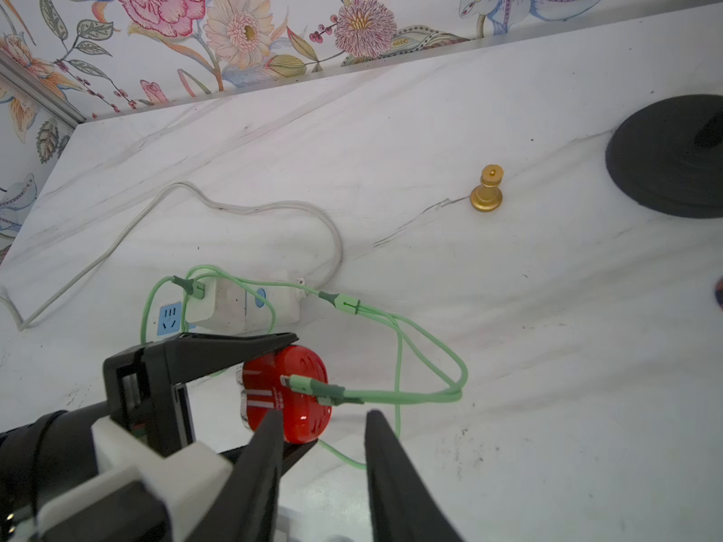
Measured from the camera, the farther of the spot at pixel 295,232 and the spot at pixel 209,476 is the spot at pixel 295,232.
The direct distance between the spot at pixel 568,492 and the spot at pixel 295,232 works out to 33.1 cm.
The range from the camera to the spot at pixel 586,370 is 27.1 cm.
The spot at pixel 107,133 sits 56.5 cm from the camera.
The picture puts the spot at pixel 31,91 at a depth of 54.3 cm.
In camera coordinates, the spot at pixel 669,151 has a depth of 30.2 cm.
